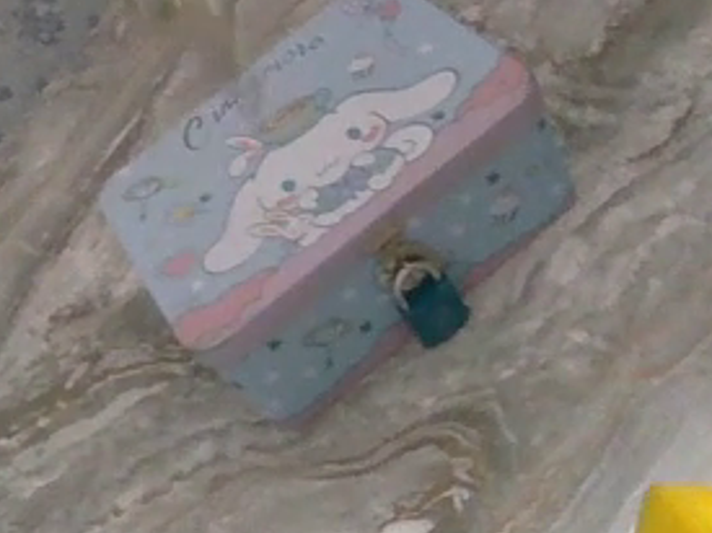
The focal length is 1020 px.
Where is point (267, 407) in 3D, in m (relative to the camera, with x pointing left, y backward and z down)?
(0.037, -0.429, 0.058)

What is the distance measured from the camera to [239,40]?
626 millimetres

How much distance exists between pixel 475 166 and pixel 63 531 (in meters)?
0.25

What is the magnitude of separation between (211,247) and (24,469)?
165 millimetres

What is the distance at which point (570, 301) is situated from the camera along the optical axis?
425 millimetres

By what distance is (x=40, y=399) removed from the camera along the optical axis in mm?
516

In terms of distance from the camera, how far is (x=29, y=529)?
0.47 meters

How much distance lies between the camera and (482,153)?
15.84 inches

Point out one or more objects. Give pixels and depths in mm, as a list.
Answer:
- teal padlock [433,304]: 423 mm
- pale blue tin [288,174]: 423 mm

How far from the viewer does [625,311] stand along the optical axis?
1.355 ft

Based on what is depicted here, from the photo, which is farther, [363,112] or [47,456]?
[47,456]

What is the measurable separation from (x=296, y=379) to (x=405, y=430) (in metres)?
0.05

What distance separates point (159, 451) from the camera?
0.47 meters

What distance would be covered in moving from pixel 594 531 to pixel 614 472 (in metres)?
0.02

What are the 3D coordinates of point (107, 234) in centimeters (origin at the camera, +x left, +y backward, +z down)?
(14.2, -57.1, -1.8)

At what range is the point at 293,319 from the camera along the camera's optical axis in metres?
0.40

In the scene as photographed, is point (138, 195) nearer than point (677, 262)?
No

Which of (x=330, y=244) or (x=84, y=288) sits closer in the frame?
(x=330, y=244)
